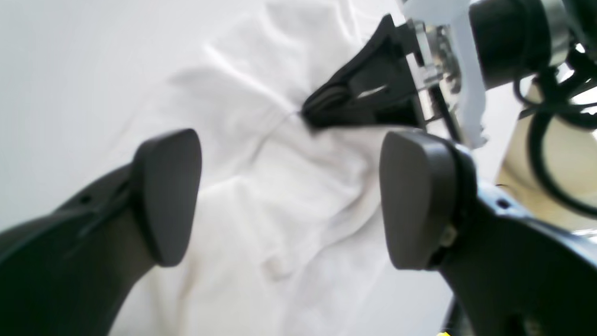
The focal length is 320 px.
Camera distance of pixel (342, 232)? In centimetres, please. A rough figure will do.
around 24cm

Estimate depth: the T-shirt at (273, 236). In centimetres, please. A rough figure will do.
around 23cm

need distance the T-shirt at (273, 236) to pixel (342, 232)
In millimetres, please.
around 52mm

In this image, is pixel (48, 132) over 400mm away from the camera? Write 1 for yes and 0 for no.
0

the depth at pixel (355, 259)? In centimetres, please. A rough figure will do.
around 24cm

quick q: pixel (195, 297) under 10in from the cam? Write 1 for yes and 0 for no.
1

